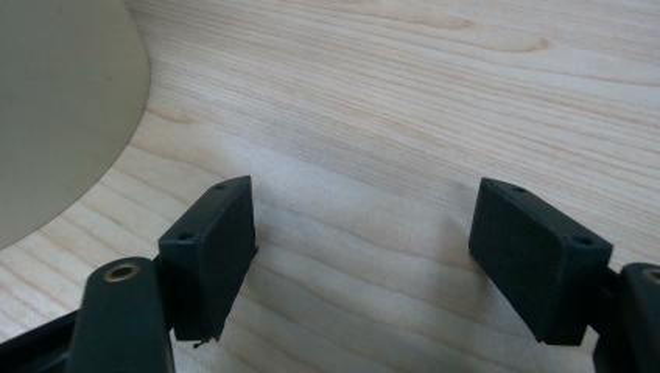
point (554, 131) depth	0.124 m
point (495, 24) → point (228, 112) length	0.124 m
point (318, 314) ↔ point (302, 89) distance	0.084 m
